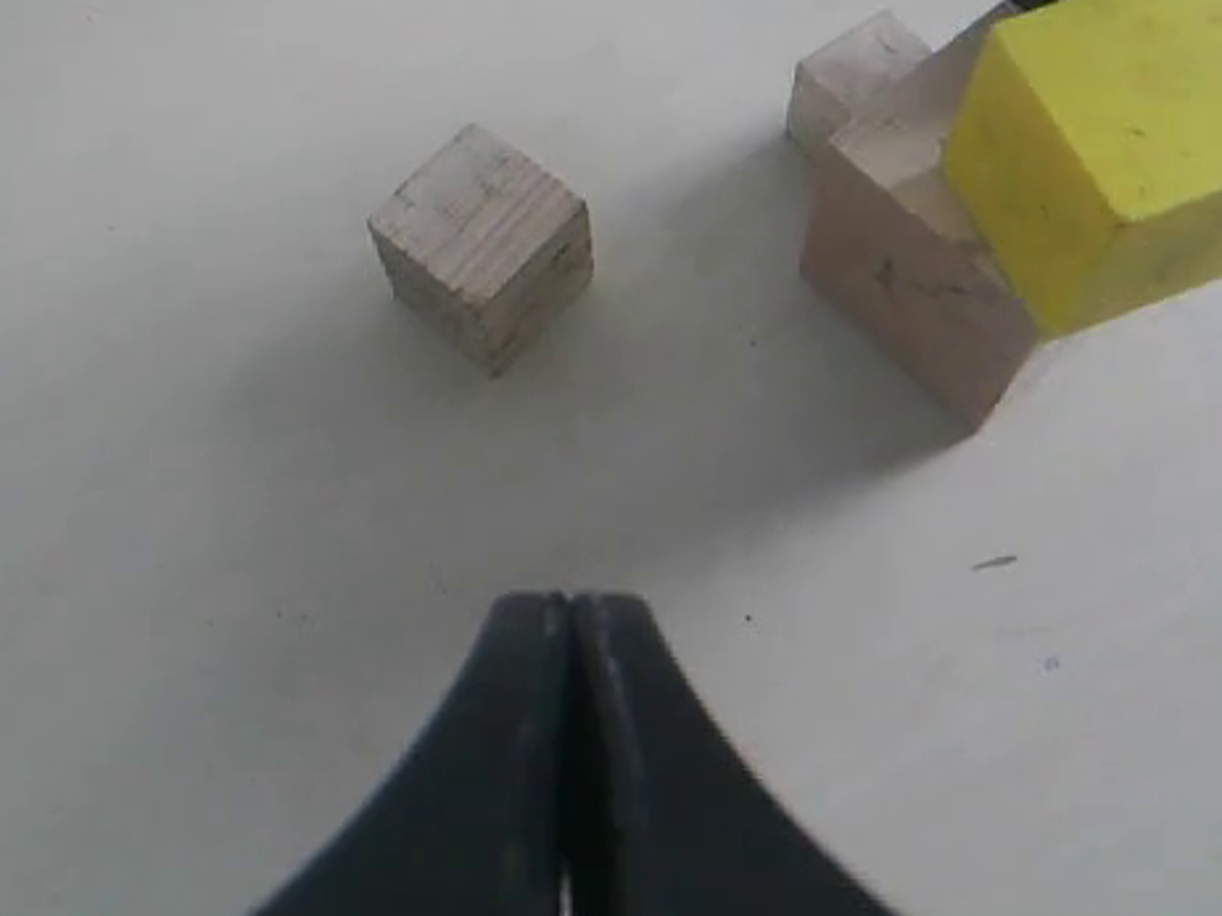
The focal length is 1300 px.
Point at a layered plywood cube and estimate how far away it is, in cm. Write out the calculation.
Position in the image: (484, 246)
Edge pixels: (414, 172), (557, 316)
Size in pixels = √((557 - 414)² + (316 - 172)²) = 203 px
True size ≈ 6.7 cm
Distance = focal length · true size / size in pixels = 1300 · 6.7 / 203 = 42.9 cm
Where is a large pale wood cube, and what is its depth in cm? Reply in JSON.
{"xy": [917, 273], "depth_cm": 37.9}
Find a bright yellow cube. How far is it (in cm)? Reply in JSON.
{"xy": [1141, 128], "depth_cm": 28.6}
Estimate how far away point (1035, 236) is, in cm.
31.7
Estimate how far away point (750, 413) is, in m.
0.419
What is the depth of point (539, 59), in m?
0.484
